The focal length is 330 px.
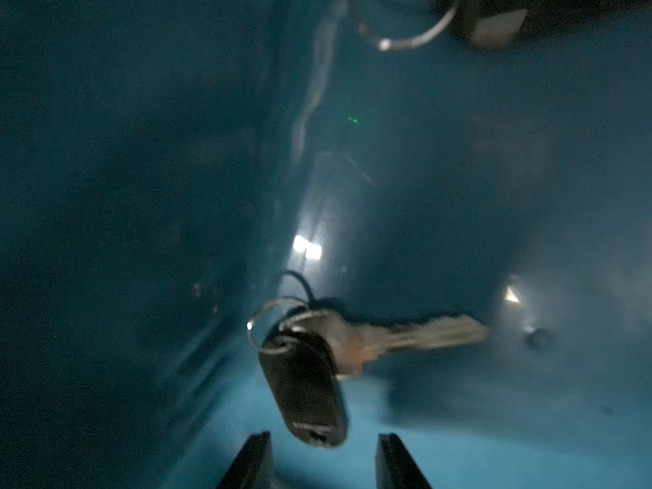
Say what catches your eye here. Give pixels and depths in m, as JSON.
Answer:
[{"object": "black-tagged key", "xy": [304, 389], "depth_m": 0.095}]

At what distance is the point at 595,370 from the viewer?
0.07 metres

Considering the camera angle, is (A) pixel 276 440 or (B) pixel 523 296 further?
(A) pixel 276 440

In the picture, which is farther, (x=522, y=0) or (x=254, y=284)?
(x=254, y=284)

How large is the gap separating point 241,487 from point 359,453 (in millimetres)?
55

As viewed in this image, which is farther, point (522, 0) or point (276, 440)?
point (276, 440)

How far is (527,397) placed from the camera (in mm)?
83

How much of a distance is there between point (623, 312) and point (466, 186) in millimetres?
43

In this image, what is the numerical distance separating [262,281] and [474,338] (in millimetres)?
57

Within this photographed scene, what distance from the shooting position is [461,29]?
5.4cm

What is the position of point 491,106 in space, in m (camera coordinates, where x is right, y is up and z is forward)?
(0.029, 0.022, 0.058)

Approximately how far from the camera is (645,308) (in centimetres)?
6.5

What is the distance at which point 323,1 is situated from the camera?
55mm

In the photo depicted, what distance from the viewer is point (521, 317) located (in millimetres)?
74

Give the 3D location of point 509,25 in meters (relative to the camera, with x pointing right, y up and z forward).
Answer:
(0.029, 0.032, 0.052)

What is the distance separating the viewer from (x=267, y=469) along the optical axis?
0.09 metres

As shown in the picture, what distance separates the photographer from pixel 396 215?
7.2 centimetres

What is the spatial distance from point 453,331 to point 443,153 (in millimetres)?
42
